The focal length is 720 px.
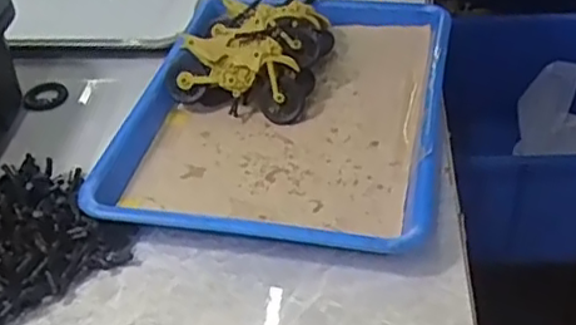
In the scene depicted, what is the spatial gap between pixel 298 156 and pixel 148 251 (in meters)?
0.14

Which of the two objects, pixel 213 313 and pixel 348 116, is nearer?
pixel 213 313

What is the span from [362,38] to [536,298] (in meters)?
0.76

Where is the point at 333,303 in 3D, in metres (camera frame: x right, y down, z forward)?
(0.029, 0.090, 0.466)

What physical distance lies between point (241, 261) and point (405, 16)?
33.8 cm

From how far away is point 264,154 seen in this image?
58.5 centimetres

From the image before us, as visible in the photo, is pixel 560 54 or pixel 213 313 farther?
pixel 560 54

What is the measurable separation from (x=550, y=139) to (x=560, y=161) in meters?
0.31

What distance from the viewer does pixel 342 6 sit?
0.72m

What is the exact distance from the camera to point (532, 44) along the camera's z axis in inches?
52.14

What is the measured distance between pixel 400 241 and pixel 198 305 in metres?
0.14

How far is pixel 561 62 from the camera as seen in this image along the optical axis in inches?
52.53

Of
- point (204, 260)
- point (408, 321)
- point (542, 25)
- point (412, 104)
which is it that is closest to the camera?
point (408, 321)

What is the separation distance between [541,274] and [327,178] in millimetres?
813

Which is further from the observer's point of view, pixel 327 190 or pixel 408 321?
pixel 327 190

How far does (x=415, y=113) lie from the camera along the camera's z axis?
0.59 metres

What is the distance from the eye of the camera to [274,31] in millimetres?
620

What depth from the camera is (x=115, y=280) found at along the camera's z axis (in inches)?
19.41

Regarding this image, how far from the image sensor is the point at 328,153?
0.58 meters

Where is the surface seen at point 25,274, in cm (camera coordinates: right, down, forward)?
(-17.1, 7.3, 47.4)

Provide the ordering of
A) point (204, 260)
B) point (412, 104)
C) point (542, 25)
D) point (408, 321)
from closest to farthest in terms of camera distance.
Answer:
1. point (408, 321)
2. point (204, 260)
3. point (412, 104)
4. point (542, 25)

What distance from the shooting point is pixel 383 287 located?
1.556 ft

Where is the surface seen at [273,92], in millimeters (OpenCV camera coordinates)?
(-12, -59, 610)
